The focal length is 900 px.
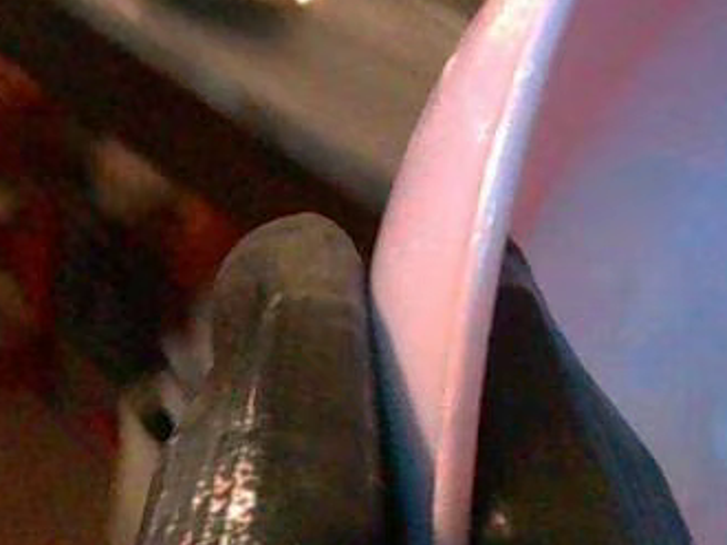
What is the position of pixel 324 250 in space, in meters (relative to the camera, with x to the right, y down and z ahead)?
(-0.004, -0.002, 0.081)

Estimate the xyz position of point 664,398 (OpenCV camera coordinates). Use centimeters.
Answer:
(4.3, 1.8, 13.3)

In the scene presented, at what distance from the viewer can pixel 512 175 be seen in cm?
6.4

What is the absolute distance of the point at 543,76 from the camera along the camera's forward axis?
6.3 centimetres

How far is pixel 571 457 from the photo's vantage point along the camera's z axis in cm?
6.2

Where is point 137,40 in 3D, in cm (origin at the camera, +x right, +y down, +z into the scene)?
(-13.2, -13.5, 50.5)

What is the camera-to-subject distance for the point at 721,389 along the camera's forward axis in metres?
0.138

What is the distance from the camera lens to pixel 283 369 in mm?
64

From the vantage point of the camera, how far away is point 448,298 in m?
0.065

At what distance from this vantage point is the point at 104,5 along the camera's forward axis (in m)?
0.522

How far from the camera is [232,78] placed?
471 millimetres

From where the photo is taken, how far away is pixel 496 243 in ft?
0.210
